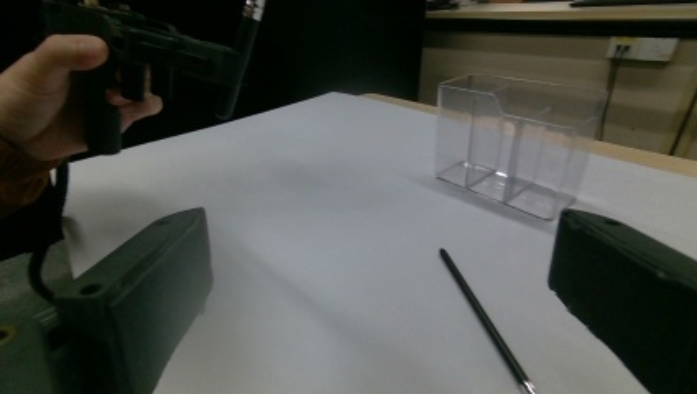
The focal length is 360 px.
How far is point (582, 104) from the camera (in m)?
0.30
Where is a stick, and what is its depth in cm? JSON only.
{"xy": [485, 324], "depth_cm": 21.6}
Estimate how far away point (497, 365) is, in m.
0.20
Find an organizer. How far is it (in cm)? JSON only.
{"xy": [518, 143], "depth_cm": 29.7}
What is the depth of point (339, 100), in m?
0.68
